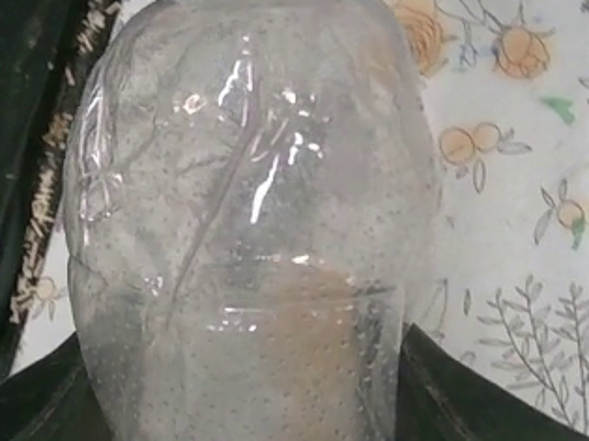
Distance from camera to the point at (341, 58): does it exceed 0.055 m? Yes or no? yes
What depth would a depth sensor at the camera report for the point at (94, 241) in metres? 0.09 m
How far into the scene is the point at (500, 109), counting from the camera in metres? 0.25 m
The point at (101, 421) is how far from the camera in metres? 0.10 m
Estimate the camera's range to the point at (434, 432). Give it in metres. 0.08 m
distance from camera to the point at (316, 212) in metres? 0.09 m
